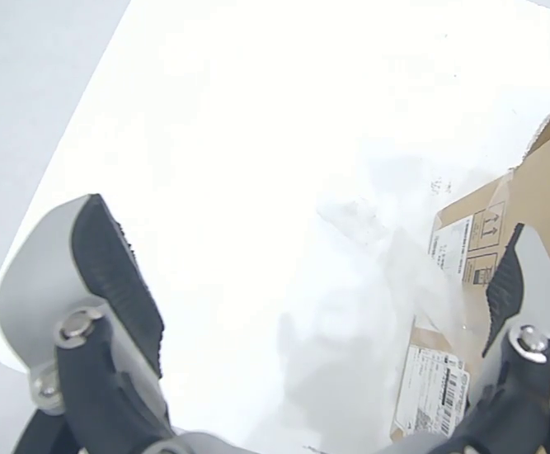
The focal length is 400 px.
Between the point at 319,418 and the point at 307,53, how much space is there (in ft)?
1.295

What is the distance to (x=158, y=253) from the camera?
41.8cm

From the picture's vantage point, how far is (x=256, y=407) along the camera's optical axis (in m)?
0.393

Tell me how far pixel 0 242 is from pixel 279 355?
0.963 meters

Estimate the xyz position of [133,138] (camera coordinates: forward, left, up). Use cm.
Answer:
(43.6, 15.2, 9.6)

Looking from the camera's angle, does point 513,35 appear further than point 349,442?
Yes

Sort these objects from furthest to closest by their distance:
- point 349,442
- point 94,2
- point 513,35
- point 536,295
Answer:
1. point 94,2
2. point 513,35
3. point 349,442
4. point 536,295

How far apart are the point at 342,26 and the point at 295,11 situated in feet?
0.195

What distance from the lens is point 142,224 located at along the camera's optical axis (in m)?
0.422

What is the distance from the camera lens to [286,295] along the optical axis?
408mm

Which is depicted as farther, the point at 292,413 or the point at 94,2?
the point at 94,2

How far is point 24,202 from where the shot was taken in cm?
106.6

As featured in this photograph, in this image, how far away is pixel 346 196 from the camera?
0.422m

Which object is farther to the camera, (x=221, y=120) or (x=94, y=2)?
(x=94, y=2)

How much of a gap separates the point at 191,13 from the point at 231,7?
0.047 metres

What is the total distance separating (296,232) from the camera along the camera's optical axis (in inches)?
16.43

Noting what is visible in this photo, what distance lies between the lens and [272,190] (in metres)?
0.425

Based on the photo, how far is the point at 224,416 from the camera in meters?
0.392

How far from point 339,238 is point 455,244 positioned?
4.76 inches

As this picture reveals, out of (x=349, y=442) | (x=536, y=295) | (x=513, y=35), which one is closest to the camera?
(x=536, y=295)

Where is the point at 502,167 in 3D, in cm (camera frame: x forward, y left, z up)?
(42.3, -26.0, 6.7)

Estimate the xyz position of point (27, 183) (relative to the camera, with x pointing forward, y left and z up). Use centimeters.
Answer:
(107.4, 64.8, 11.4)

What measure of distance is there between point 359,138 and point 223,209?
169 mm
